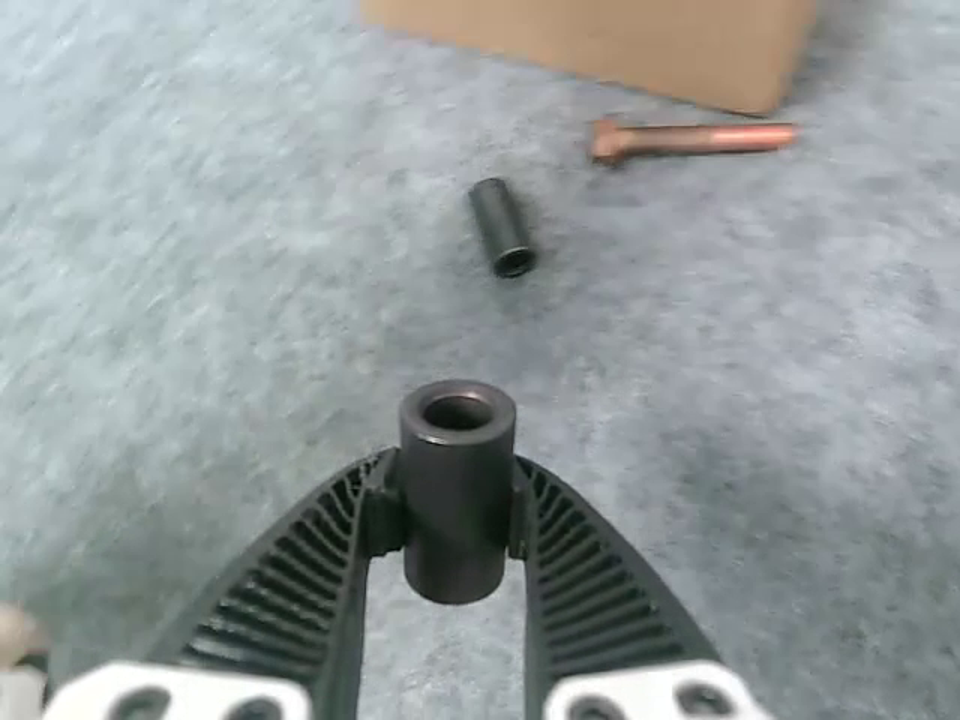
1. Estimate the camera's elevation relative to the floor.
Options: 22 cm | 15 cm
22 cm
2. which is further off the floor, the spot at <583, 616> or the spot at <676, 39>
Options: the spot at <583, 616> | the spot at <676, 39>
the spot at <583, 616>
